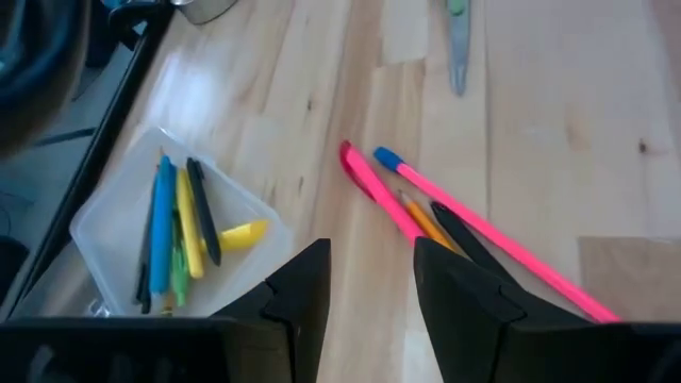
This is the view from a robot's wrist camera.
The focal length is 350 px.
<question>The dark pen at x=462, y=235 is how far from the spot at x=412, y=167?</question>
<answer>Around 2.4 inches.</answer>
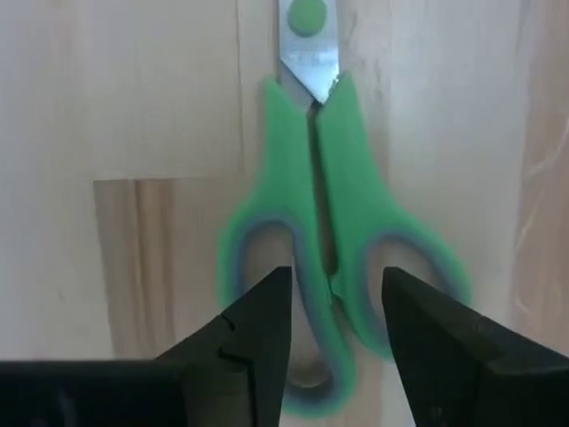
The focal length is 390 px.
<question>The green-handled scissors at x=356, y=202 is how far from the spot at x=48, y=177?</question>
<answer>Around 3.6 inches.</answer>
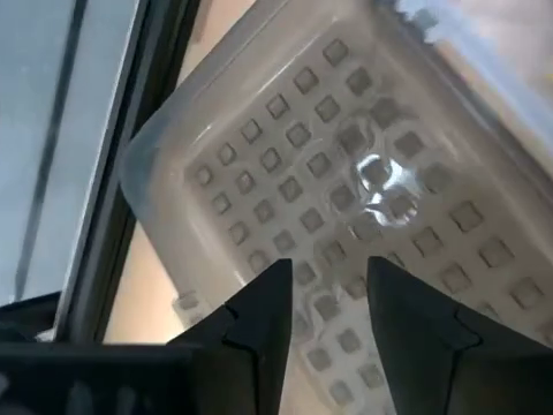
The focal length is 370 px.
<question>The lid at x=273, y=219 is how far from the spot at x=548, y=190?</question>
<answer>Around 4.3 inches.</answer>
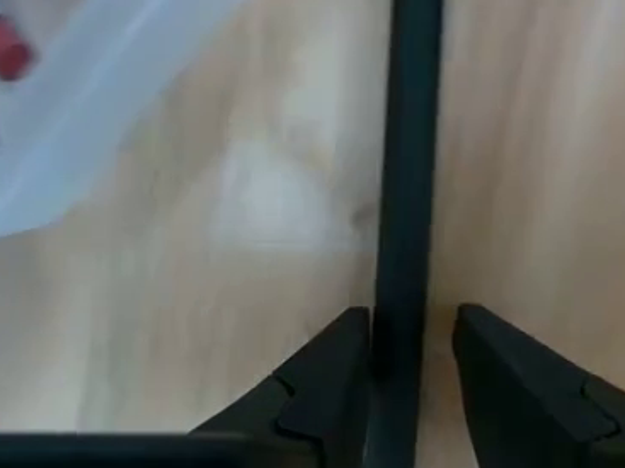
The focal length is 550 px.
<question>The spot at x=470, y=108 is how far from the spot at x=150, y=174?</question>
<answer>Around 2.6 inches.</answer>
